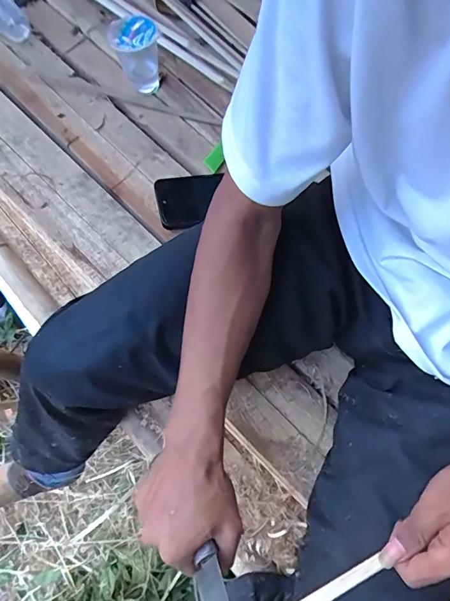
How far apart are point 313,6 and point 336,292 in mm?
264

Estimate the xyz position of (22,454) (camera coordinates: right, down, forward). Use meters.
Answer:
(-0.304, 0.231, 0.621)

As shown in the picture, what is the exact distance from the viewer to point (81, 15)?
0.676 meters

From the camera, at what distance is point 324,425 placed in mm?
479

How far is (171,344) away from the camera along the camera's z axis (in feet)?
1.393

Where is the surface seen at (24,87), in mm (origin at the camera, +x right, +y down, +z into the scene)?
(-304, -324, 628)

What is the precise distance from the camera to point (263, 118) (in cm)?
29.7

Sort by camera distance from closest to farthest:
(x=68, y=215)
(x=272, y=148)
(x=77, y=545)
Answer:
(x=272, y=148)
(x=68, y=215)
(x=77, y=545)

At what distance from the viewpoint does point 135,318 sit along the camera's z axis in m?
0.404

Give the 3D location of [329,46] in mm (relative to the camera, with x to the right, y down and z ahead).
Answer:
(61, -147, 239)

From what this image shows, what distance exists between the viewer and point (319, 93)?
26.4 cm

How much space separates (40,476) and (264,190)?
2.041 feet

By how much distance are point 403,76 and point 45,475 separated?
73.8 centimetres

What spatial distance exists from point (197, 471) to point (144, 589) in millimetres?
711

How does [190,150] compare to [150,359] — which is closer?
[150,359]

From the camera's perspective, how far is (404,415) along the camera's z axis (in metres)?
0.401

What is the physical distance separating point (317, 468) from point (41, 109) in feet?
2.050

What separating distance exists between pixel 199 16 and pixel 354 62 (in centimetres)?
57.4

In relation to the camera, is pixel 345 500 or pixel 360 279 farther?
pixel 360 279

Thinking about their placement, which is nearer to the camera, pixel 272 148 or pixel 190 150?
pixel 272 148

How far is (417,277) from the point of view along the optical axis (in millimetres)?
370

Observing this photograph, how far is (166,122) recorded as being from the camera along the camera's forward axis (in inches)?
25.11

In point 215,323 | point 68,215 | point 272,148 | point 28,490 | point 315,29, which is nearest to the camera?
point 315,29
